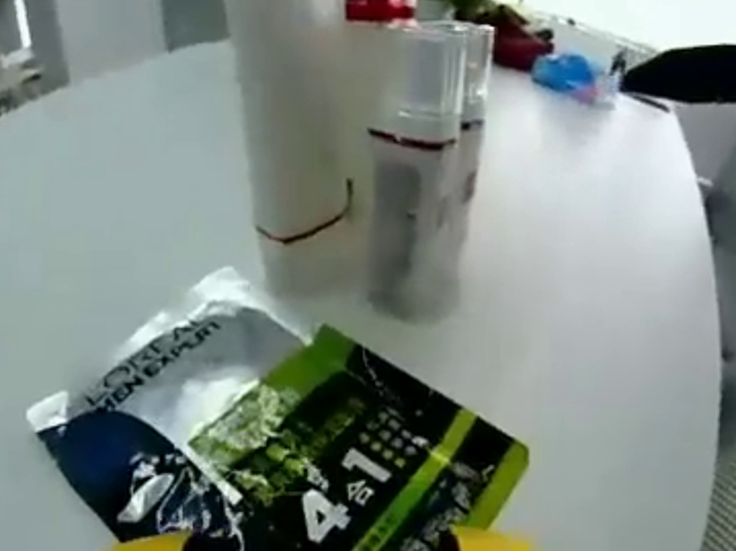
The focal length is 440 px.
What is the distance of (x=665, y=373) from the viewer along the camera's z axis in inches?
6.95

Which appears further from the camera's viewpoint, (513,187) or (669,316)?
(513,187)

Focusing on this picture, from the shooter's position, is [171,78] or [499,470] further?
[171,78]

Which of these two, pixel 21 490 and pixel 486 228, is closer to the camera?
pixel 21 490

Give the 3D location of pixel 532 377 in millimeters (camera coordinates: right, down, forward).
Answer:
(70, 40, 170)

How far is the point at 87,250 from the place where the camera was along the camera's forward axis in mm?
225

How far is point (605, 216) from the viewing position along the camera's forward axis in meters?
0.30

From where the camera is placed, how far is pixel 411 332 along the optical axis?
0.606 ft

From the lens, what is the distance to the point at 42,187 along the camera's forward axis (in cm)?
30.7

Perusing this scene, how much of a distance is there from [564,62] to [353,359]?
733mm

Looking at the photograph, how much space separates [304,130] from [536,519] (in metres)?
0.15

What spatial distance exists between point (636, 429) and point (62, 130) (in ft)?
2.15

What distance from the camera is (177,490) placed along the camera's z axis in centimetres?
11.6

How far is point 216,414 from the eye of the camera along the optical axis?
14.0cm

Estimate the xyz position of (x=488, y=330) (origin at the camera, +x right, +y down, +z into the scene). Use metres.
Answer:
(0.055, 0.023, 0.189)

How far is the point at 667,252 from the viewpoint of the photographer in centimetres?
27.1

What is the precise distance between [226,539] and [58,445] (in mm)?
77

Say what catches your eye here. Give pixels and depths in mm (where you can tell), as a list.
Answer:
- tall white tube (288,72): 134 mm
- blue pack (150,433): 131 mm
- clear spray bottle (421,166)
- green pack (365,513): 117 mm
